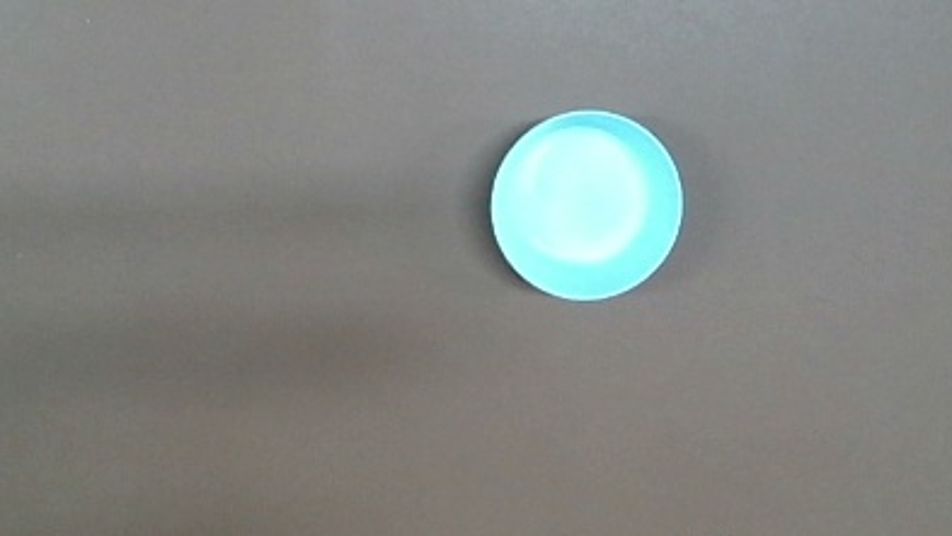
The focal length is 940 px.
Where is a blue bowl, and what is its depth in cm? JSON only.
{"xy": [587, 190], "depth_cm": 61.8}
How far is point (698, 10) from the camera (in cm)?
60.6
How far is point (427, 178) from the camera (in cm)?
62.6
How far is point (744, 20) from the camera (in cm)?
60.7
